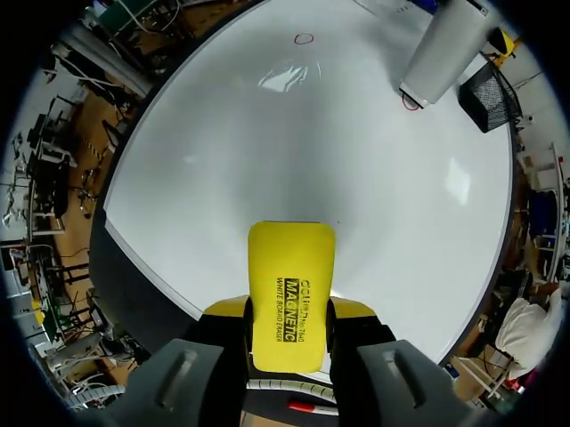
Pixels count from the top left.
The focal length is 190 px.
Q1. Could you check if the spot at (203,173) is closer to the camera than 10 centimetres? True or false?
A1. false

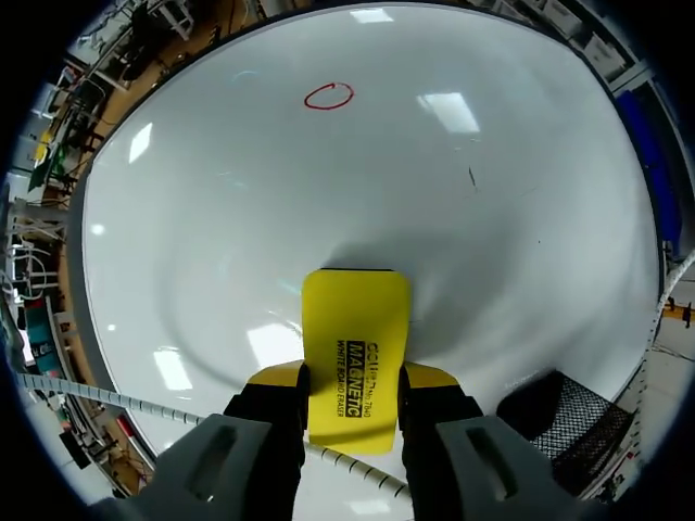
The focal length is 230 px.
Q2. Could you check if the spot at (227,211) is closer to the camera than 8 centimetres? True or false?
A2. false

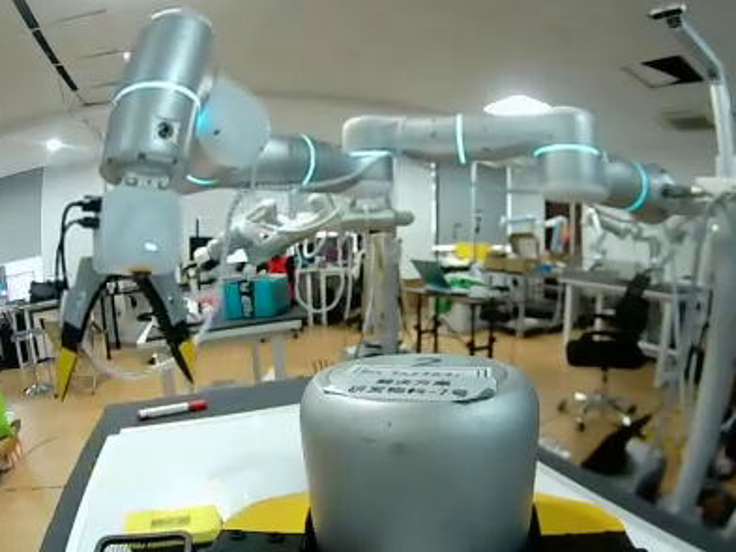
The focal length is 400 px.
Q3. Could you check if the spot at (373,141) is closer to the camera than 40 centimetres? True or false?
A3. false

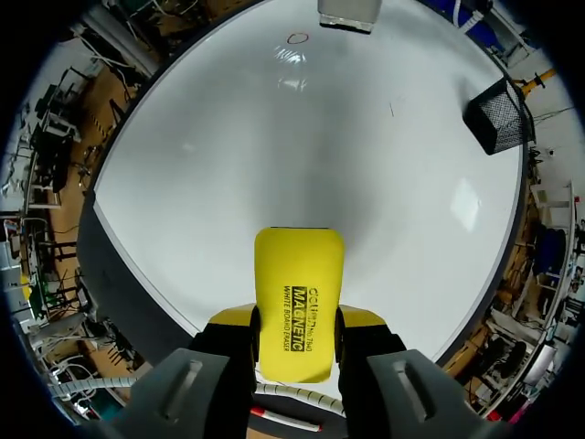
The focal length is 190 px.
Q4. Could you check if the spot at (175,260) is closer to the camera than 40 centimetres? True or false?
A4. true

